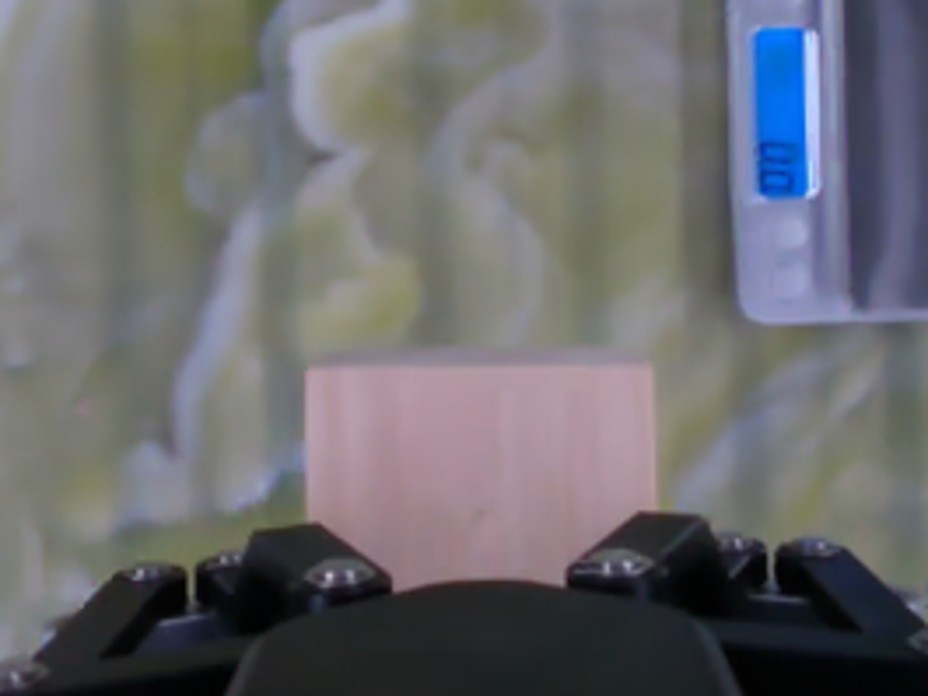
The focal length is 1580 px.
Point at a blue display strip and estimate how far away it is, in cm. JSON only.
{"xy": [782, 47], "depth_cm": 39.7}
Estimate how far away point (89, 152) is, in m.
0.404
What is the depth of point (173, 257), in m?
0.405
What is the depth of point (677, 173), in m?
0.408
